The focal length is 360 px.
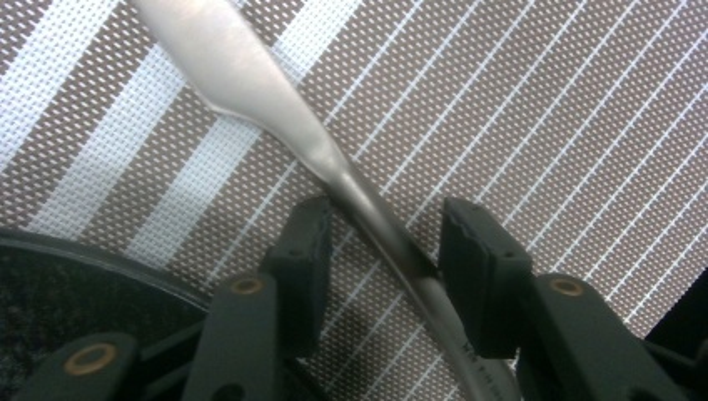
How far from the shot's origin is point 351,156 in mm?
106

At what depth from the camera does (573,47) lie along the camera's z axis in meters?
0.111

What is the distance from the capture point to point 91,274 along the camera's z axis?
0.078 m

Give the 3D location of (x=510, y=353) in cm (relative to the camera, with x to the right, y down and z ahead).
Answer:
(3.2, 3.1, 7.3)

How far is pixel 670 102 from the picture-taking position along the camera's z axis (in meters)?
0.121

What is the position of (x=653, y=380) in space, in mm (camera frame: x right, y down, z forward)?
(37, 22, 45)

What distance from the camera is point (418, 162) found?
110 mm

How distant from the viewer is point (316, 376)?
0.382 feet

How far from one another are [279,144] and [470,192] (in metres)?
0.061

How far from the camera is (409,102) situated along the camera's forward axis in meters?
0.106

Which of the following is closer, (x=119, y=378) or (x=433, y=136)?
(x=119, y=378)

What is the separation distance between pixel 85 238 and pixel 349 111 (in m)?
0.080

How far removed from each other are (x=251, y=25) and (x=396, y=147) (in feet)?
0.166

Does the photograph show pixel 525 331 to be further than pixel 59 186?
No

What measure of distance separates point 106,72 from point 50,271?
0.050 meters

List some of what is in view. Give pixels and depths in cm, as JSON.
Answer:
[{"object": "striped placemat", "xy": [541, 101], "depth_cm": 11.3}, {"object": "black plate", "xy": [50, 276], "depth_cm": 7.8}, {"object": "silver knife", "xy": [251, 76], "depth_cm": 8.0}]

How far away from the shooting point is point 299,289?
6.7 centimetres

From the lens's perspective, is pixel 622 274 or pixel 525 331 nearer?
pixel 525 331
